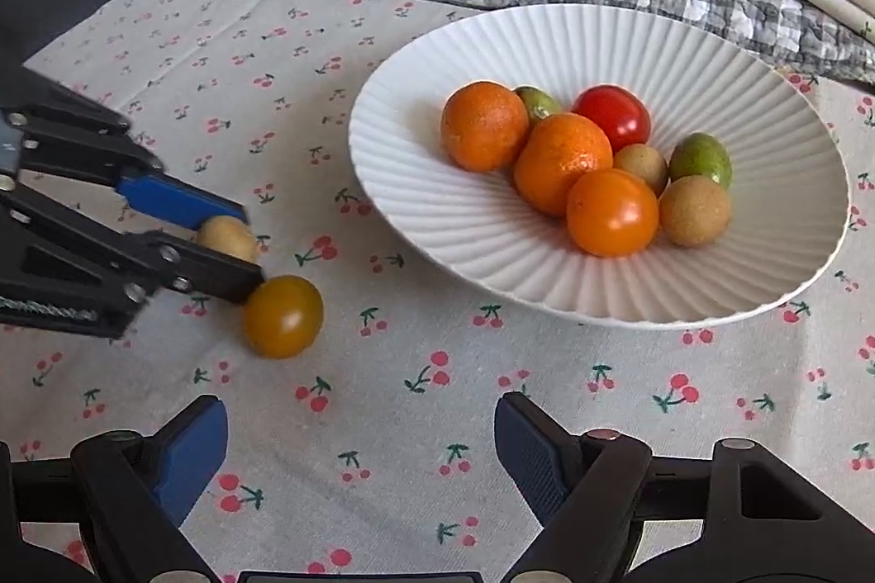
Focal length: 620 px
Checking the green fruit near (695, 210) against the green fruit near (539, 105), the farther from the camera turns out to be the green fruit near (539, 105).
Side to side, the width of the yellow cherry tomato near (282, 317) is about 1.1 inches.
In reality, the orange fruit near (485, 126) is 1.4 inches wide.
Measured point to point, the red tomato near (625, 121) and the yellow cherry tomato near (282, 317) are 6.6 inches apart.
